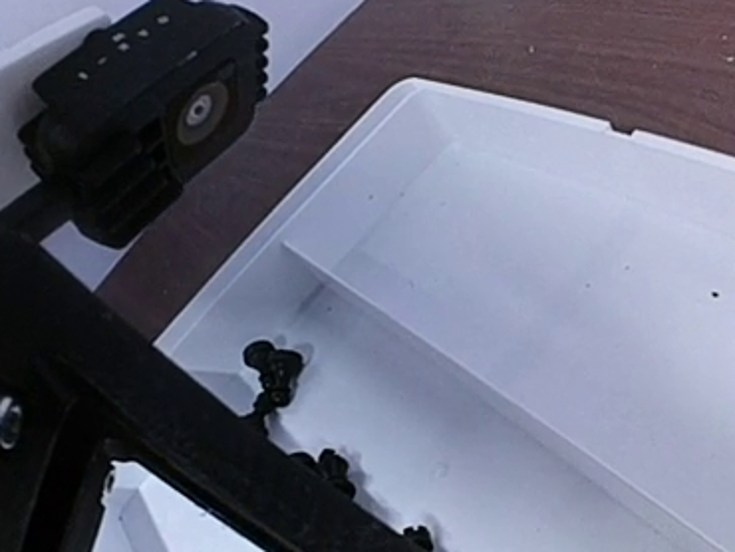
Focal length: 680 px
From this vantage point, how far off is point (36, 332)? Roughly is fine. It's 3 in away.
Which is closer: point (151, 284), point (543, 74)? Looks like point (543, 74).
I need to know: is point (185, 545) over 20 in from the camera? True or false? False
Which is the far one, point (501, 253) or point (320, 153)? Point (320, 153) is the farther one.
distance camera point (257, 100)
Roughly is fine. Its depth is about 6 in.
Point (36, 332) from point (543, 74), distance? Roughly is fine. About 13 in apart.
